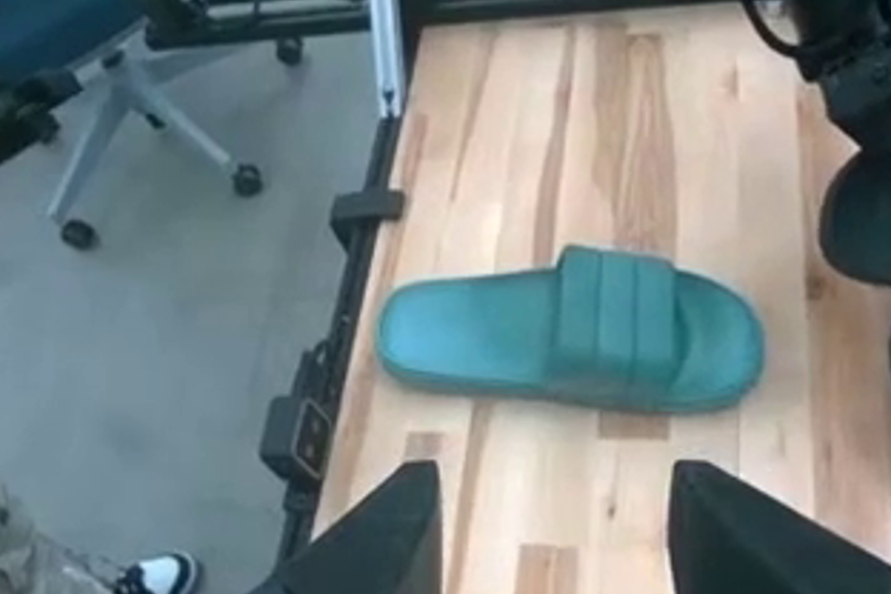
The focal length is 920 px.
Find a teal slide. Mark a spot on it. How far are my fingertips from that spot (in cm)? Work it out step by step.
Where the fingertips would meet: pixel (558, 492), depth: about 10.9 cm
Teal slide: pixel (609, 332), depth: about 58.3 cm
Ahead = object depth - fingertip depth = 58.3 - 10.9 = 47.4 cm
Right of the fingertips: about 7.8 cm
Down from the fingertips: about -2.1 cm
Straight-line distance = sqrt(ahead^2 + right^2 + down^2) = sqrt(47.4^2 + 7.8^2 + (-2.1)^2) = 48.1 cm
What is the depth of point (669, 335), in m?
0.584
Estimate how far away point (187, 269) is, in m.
1.957
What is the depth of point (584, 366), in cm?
58.4
